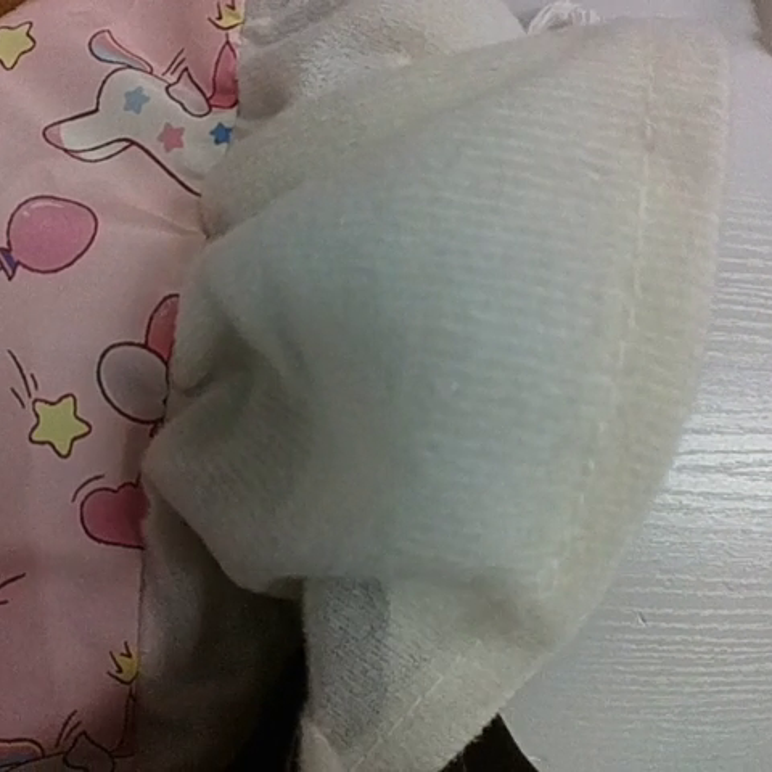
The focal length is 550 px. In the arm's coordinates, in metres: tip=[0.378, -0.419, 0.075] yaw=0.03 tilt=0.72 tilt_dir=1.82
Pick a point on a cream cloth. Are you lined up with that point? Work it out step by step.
Cream cloth: pixel (443, 328)
Going straight down, the gripper lands at: (381, 659)
Error right in the picture ~ 0.015 m
Error up in the picture ~ 0.047 m
Picture right, in the arm's axes = (cos(yaw), sin(yaw)) = (cos(0.03), sin(0.03)) = (1.000, 0.030)
Picture up, in the arm's axes = (-sin(yaw), cos(yaw)) = (-0.030, 1.000)
Move = error right * picture right + error up * picture up = 0.015 * (1.000, 0.030) + 0.047 * (-0.030, 1.000) = (0.014, 0.047) m
Target = tip + move = (0.378, -0.419) + (0.014, 0.047) = (0.392, -0.372) m
Length of the move = sqrt(0.014**2 + 0.047**2) = 0.049 m
Lined up (within 0.02 m)? 0.049 >= 0.02, so no
